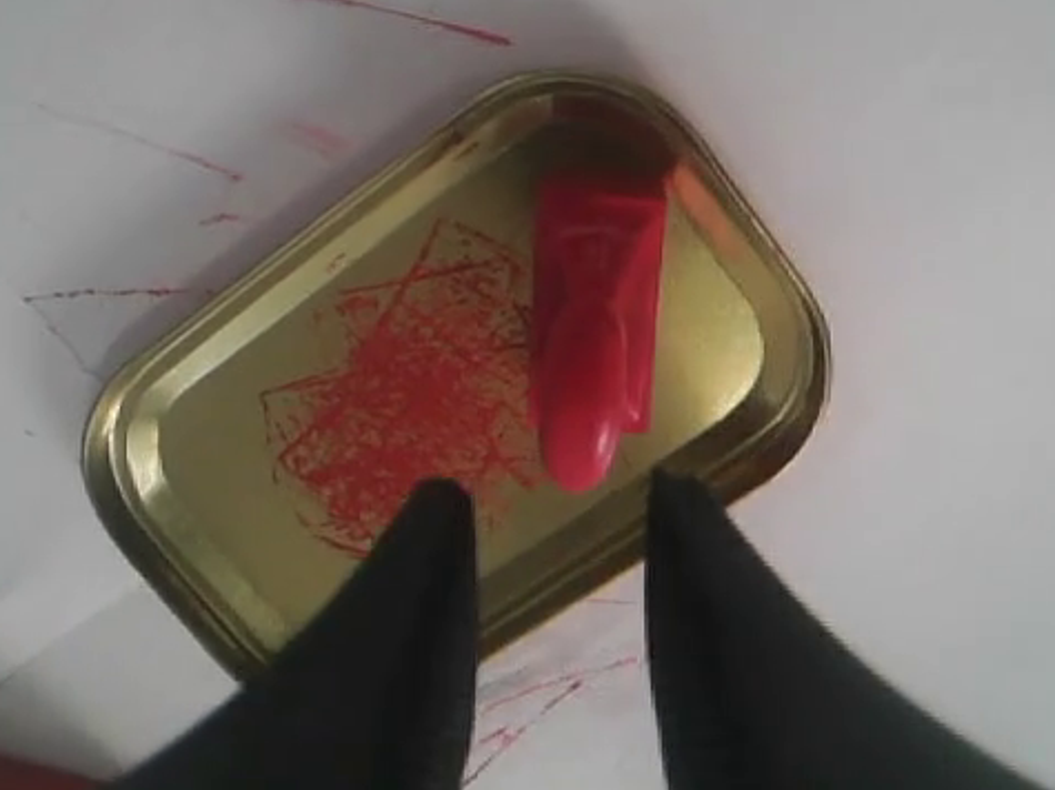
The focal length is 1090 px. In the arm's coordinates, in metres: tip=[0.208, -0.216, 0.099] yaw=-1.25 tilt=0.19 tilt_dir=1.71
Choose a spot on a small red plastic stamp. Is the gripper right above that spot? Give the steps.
Small red plastic stamp: at (600, 227)
Where the gripper would land: (602, 418)
Offset right in the image ~ -0.004 m
Offset up in the image ~ 0.019 m
Image right, in the arm's axes = (cos(yaw), sin(yaw)) = (cos(-1.25), sin(-1.25)) = (0.315, -0.949)
Image up, in the arm's axes = (-sin(yaw), cos(yaw)) = (0.949, 0.315)
Move = offset right * image right + offset up * image up = -0.004 * (0.315, -0.949) + 0.019 * (0.949, 0.315) = (0.017, 0.010) m
New position = tip + move = (0.208, -0.216) + (0.017, 0.010) = (0.225, -0.206) m
Length of the move = sqrt(0.017**2 + 0.010**2) = 0.01972 m
Lined up (within 0.02 m)? 0.01972 < 0.02, so yes
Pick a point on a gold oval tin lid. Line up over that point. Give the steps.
Gold oval tin lid: at (254, 449)
Where the gripper would land: (602, 418)
Offset right in the image ~ -0.072 m
Offset up in the image ~ -0.034 m
Image right, in the arm's axes = (cos(yaw), sin(yaw)) = (cos(-1.25), sin(-1.25)) = (0.315, -0.949)
Image up, in the arm's axes = (-sin(yaw), cos(yaw)) = (0.949, 0.315)
Move = offset right * image right + offset up * image up = -0.072 * (0.315, -0.949) + (-0.034) * (0.949, 0.315) = (-0.055, 0.058) m
New position = tip + move = (0.208, -0.216) + (-0.055, 0.058) = (0.153, -0.158) m
Length of the move = sqrt((-0.055)**2 + 0.058**2) = 0.080 m
Lined up before moving (within 0.02 m)? 0.080 >= 0.02, so no
